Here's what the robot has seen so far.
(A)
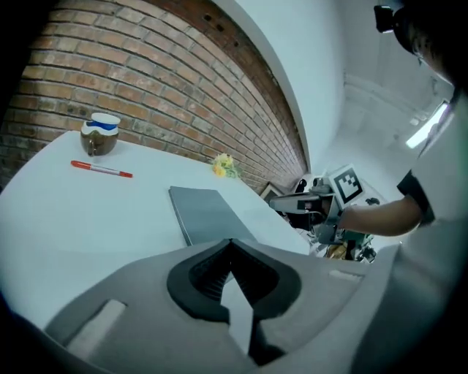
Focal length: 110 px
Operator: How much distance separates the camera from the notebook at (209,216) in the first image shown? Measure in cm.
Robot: 23.4 cm
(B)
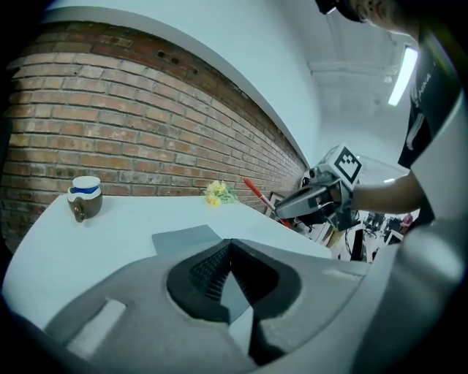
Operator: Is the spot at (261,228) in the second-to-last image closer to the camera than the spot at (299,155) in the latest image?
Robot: yes
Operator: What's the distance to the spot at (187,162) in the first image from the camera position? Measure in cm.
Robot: 43.6 cm
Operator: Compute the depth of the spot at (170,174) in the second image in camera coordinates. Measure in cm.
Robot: 51.7 cm
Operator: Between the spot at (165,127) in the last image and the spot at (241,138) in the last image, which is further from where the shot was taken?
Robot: the spot at (241,138) in the last image
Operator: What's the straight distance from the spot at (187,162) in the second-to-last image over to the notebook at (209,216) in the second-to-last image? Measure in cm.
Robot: 29.1 cm
